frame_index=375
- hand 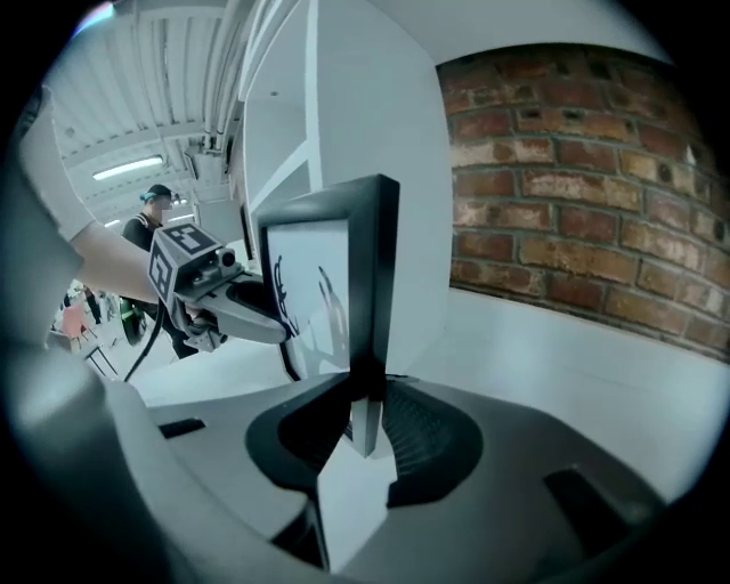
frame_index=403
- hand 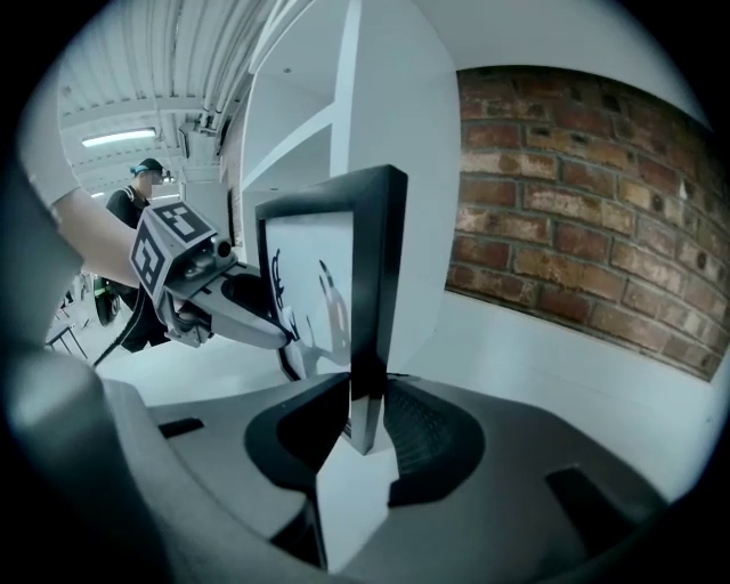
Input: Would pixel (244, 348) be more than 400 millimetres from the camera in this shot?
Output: no
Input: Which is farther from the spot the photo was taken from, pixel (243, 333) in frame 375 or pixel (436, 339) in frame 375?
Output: pixel (436, 339) in frame 375
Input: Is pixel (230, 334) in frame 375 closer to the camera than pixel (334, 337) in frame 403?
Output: no
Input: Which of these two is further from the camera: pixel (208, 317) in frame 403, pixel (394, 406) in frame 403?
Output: pixel (208, 317) in frame 403
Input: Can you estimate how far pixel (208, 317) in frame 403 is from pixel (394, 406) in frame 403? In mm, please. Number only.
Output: 174
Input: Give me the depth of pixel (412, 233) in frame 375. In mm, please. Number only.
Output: 169
